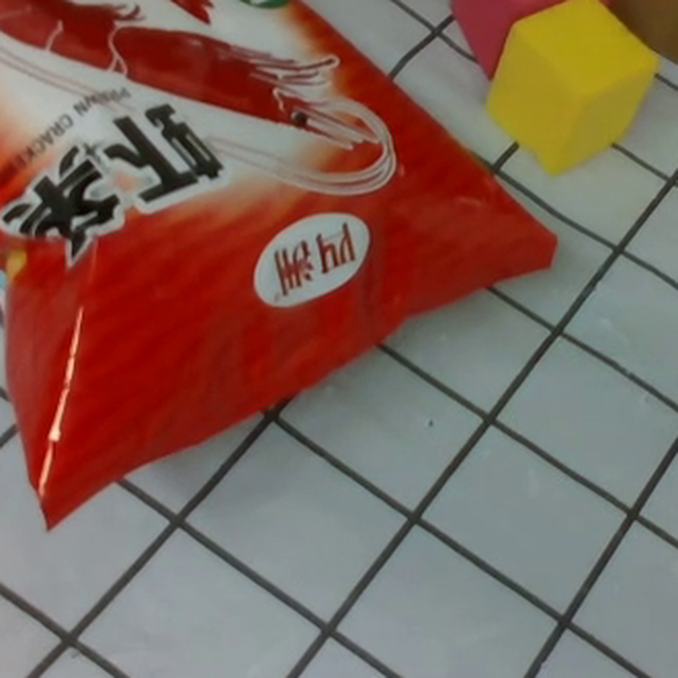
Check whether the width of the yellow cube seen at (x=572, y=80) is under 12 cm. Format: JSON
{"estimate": true}
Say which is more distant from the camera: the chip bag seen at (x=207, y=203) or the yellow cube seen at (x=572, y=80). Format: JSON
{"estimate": "yellow cube"}
